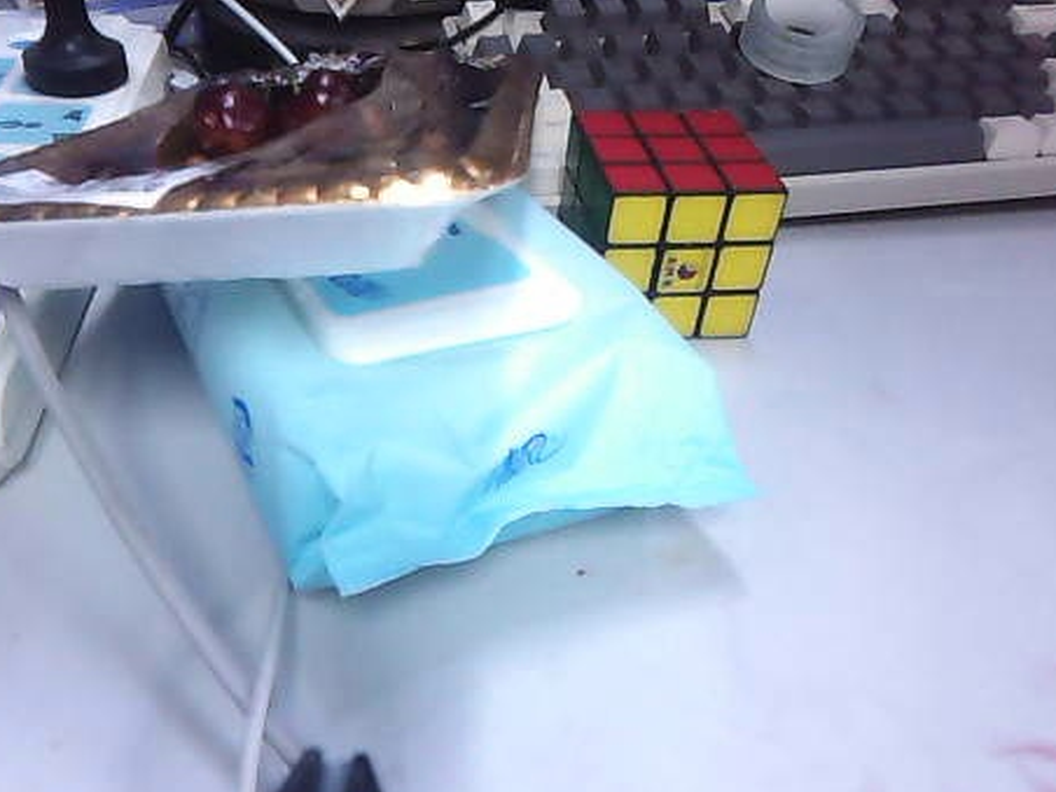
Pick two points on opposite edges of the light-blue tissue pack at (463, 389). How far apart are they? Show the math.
Actual size ≈ 11.5 cm
Edges: (240, 452), (674, 331)
Size in the image = √((674 - 240)² + (452 - 331)²) = 451 px
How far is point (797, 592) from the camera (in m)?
0.27
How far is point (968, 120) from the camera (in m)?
0.40
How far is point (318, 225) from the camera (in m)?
0.22
